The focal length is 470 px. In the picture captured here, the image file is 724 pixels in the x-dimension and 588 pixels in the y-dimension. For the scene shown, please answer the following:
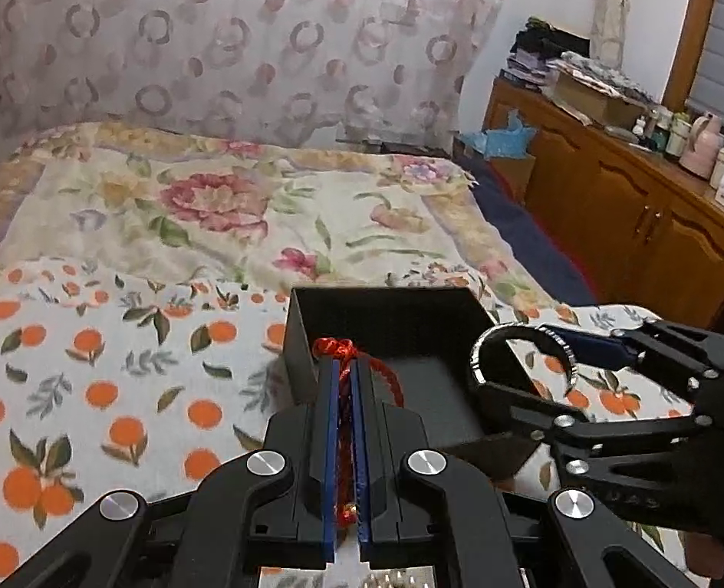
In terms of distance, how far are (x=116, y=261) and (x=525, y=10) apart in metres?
2.180

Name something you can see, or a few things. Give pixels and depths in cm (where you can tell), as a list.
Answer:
- wooden cabinet (614, 207): 152.8 cm
- bangle (480, 356)
- floral quilt (223, 207): 104.1 cm
- red braided cord bracelet (338, 349)
- orange-print cloth (77, 406): 24.4 cm

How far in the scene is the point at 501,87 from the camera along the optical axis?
2111mm

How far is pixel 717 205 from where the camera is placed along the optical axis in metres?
1.165

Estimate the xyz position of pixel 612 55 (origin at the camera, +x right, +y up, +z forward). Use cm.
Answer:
(118.2, 107.5, 176.3)

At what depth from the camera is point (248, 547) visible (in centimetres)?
6.9

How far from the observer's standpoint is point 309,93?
1.958 metres

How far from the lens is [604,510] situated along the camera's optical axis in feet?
0.221

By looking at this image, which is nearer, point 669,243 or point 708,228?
point 708,228

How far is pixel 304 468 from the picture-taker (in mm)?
85

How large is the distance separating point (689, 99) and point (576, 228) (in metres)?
0.837

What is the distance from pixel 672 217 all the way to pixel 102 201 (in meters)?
1.643

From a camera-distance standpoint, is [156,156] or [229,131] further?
[229,131]

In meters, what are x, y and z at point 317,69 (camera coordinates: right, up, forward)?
(-0.189, 0.980, 1.896)

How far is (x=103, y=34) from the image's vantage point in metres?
1.508

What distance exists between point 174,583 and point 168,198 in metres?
1.087

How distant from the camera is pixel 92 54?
5.062ft
